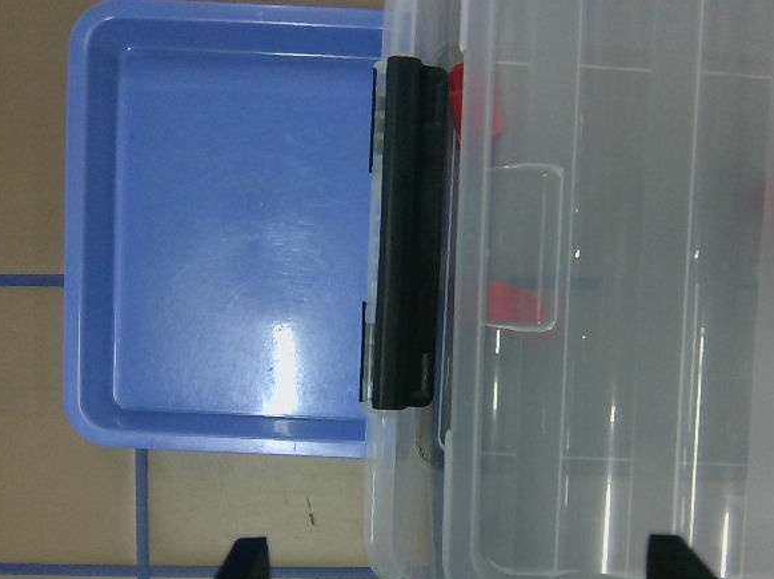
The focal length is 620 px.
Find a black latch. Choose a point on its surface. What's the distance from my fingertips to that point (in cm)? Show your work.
Where the fingertips would meet: pixel (461, 541), depth: about 16.0 cm
Black latch: pixel (417, 92), depth: about 31.5 cm
Forward = object depth - fingertip depth = 31.5 - 16.0 = 15.5 cm
Right of the fingertips: about -1.1 cm
Down from the fingertips: about -17.4 cm
Total distance = sqrt(forward^2 + right^2 + down^2) = sqrt(15.5^2 + (-1.1)^2 + (-17.4)^2) = 23.3 cm
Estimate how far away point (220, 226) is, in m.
0.49
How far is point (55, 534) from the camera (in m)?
0.50
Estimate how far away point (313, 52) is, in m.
0.48
